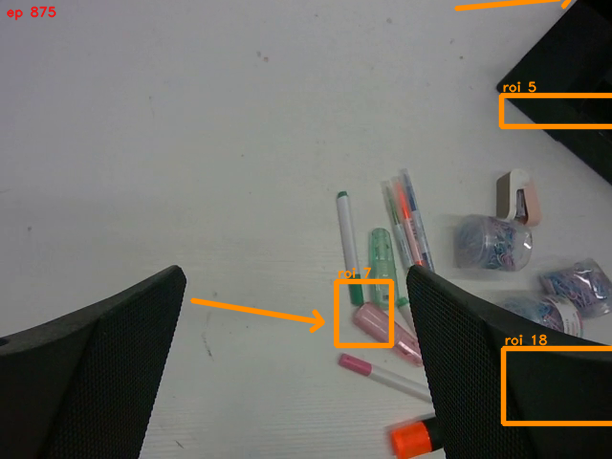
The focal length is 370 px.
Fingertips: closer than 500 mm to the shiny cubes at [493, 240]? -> yep
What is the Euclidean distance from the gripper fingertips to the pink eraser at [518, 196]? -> 375 mm
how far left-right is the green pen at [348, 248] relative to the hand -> right: 48 mm
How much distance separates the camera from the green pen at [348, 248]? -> 395 mm
